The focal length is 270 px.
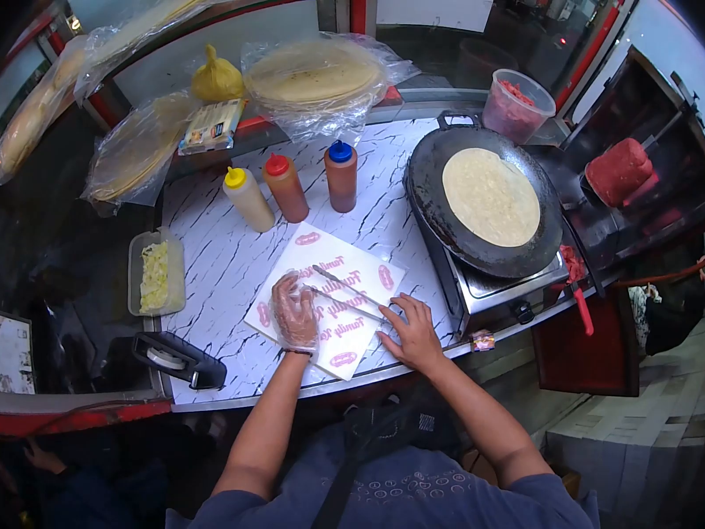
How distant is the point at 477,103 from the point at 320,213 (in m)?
0.638

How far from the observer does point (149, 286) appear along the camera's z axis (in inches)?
20.59

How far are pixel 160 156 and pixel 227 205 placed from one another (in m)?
0.281

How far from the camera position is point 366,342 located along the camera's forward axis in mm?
517

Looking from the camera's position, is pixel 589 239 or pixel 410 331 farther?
pixel 589 239

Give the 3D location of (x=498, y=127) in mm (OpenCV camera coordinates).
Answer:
(435, -415, 653)

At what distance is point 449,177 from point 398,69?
0.721 ft

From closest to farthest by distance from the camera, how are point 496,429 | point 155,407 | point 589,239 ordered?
point 496,429 → point 155,407 → point 589,239

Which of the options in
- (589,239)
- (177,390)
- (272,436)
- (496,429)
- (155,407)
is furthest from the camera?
(589,239)

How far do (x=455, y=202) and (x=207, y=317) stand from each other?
1.853 feet

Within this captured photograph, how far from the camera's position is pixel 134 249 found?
1.675ft

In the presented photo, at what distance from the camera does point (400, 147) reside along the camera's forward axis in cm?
66.7

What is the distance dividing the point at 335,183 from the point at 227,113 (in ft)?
0.789

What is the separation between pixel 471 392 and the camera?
1.338 ft

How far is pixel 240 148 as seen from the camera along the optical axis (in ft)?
2.140

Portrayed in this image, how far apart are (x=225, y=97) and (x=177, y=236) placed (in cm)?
38.6

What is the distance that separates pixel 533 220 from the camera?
443 mm

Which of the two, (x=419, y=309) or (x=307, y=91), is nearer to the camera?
(x=307, y=91)

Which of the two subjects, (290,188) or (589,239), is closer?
(290,188)

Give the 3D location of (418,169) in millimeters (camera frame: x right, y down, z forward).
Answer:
(118, -171, 457)

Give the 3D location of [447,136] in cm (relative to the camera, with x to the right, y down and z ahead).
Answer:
(19.3, -26.4, 48.8)

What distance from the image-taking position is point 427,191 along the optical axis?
44.5cm

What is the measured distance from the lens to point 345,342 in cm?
51.9
